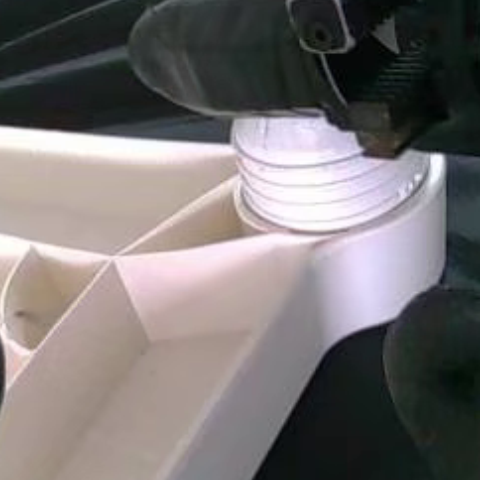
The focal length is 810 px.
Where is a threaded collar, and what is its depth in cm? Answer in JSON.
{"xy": [326, 183], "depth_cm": 18.4}
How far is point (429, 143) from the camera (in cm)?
14.7
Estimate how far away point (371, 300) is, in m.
0.203
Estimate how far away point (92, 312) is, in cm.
20.5
